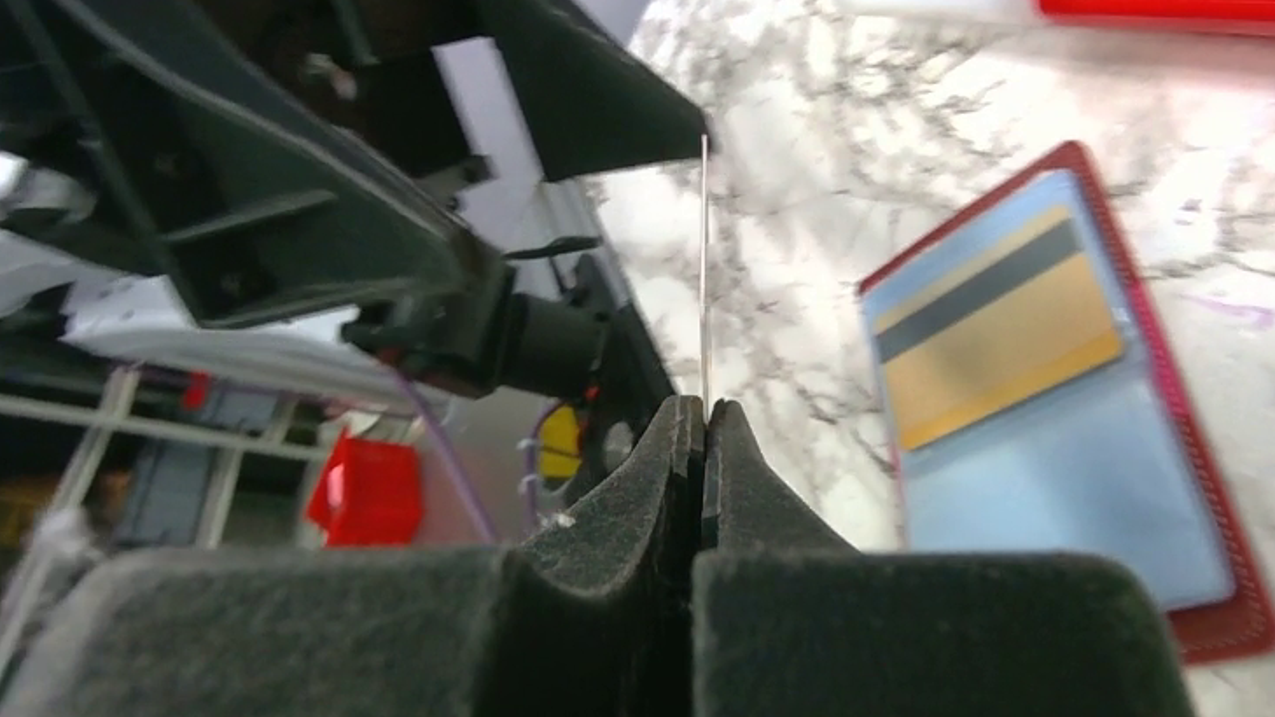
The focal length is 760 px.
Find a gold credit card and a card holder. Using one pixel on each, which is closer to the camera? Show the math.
Gold credit card: at (1003, 329), depth ~ 24.5 cm
Card holder: at (1055, 457), depth ~ 22.0 cm
Compare the depths: 22.0 < 24.5
Answer: card holder
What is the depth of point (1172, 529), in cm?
18.9
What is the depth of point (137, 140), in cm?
16.5
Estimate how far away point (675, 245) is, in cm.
47.3
